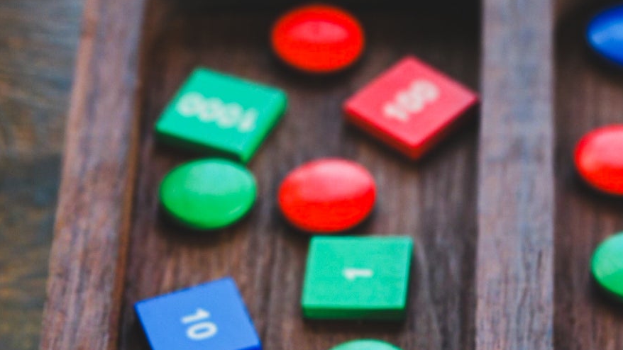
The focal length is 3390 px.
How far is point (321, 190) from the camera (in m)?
0.719
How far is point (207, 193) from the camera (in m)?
0.720
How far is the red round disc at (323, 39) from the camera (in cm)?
74.7
